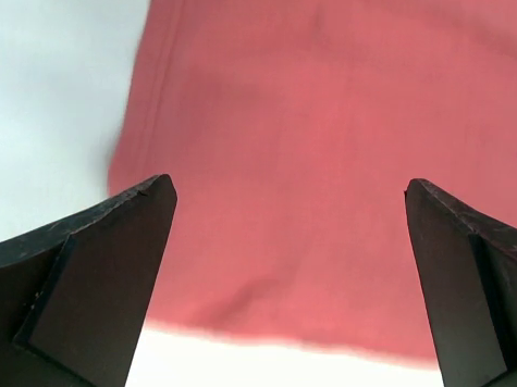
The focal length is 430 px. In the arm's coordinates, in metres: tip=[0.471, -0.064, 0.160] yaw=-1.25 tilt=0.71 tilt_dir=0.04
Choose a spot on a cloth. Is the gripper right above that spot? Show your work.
Cloth: at (358, 34)
Where the gripper would land: (249, 123)
Error right in the image: about 0.071 m
Error up in the image: about 0.056 m
Image right, in the arm's axes = (cos(yaw), sin(yaw)) = (cos(-1.25), sin(-1.25)) = (0.315, -0.949)
Image up, in the arm's axes = (-sin(yaw), cos(yaw)) = (0.949, 0.315)
Move = error right * image right + error up * image up = 0.071 * (0.315, -0.949) + 0.056 * (0.949, 0.315) = (0.076, -0.050) m
New position = tip + move = (0.471, -0.064) + (0.076, -0.050) = (0.547, -0.114) m
Distance to move = sqrt(0.076^2 + (-0.050)^2) = 0.091 m
Lined up (within 0.02 m)? 0.091 >= 0.02, so no
